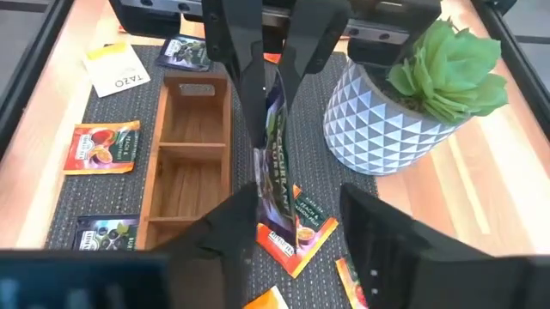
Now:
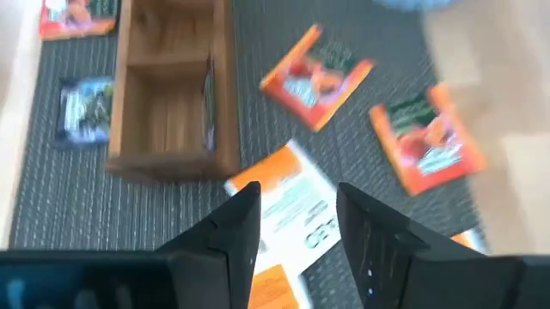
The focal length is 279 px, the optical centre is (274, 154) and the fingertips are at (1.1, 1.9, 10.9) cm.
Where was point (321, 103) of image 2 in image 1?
[299, 252]
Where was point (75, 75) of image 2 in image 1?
[91, 210]
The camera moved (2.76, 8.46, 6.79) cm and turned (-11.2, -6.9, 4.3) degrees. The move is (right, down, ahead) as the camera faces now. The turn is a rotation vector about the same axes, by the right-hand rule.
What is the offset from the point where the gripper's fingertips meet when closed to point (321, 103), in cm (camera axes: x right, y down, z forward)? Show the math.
In image 1: (299, 252)
Lens distortion: small
Without the rotation = (299, 252) rotated by (11.2, 6.9, -4.3) degrees = (337, 192)
Parallax in y = 192 - 103 = 89 px
Pixels from centre = 192 - 154 = 38 px
Depth = (focal length · move down - pixels from centre · move ahead) / parallax = (279 · 8.46 - 38 · 6.79) / 89 = (2360.34 - 258.02) / 89 = 2102.32 / 89 = 23.6 cm
Right of the camera = (x - centre x) · depth / focal length = (321 - 274) · 23.6 / 279 = 4.0 cm
Down from the camera = (y - centre y) · depth / focal length = (103 - 154) · 23.6 / 279 = -4.3 cm
From the fingertips = (right, down, depth) - fingertips = (4.0, -4.3, 23.6) - (1.1, 1.9, 10.9) = (2.9, -6.2, 12.7) cm
Would the fingertips close on that exact spot? no
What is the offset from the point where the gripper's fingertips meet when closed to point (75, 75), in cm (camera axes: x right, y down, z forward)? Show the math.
In image 1: (91, 210)
Lens distortion: small
Without the rotation = (91, 210) rotated by (11.2, 6.9, -4.3) degrees = (141, 164)
Parallax in y = 164 - 75 = 89 px
Pixels from centre = 164 - 154 = 10 px
Depth = (focal length · move down - pixels from centre · move ahead) / parallax = (279 · 8.46 - 10 · 6.79) / 89 = (2360.34 - 67.9) / 89 = 2292.44 / 89 = 25.8 cm
Right of the camera ≈ -18.7 cm
Down from the camera ≈ -7.5 cm
From the fingertips = (right, down, depth) - fingertips = (-18.7, -7.5, 25.8) - (1.1, 1.9, 10.9) = (-19.8, -9.4, 14.9) cm
Would the fingertips close on that exact spot? no
